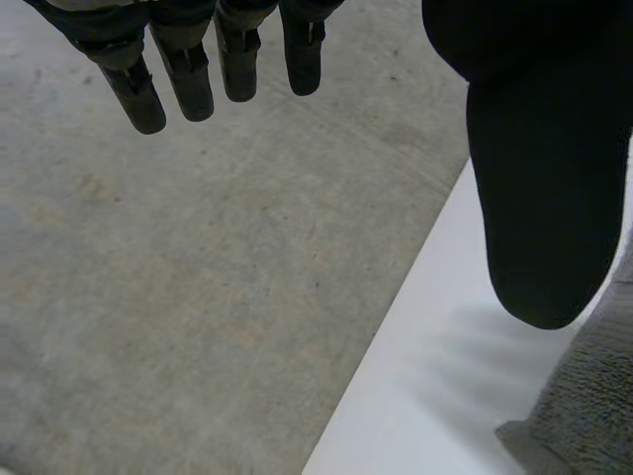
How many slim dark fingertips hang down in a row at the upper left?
Four fingertips.
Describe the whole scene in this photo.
Dark robot fingers reach in from the top of the picture, with a thicker one on the right. Below them is a smooth white surface with a grey, fuzzy cloth on it at the right. Beyond the white edge, a mottled grey concrete floor fills the left side.
If I drew a straight line from point <263, 200> to the grey concrete near <179, 298>, how long would it be (cm)?
~16 cm
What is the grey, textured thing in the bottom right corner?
It looks like a piece of grey towel-like cloth.
